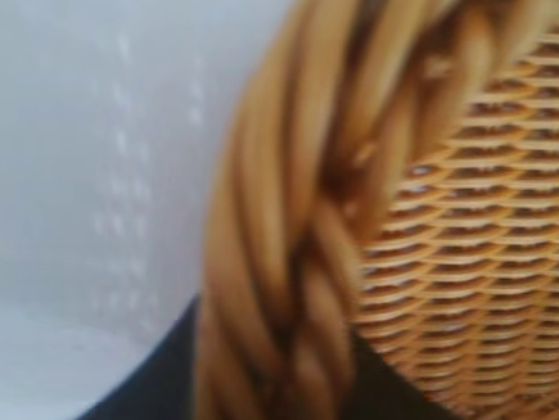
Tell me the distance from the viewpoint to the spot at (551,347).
Looking through the camera, the spot at (551,347) is about 0.199 m away.
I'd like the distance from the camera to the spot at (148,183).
From the look of it, the spot at (148,183) is 0.158 m from the camera.
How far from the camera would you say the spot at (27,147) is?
From where the picture was taken, the spot at (27,147) is about 0.145 m away.
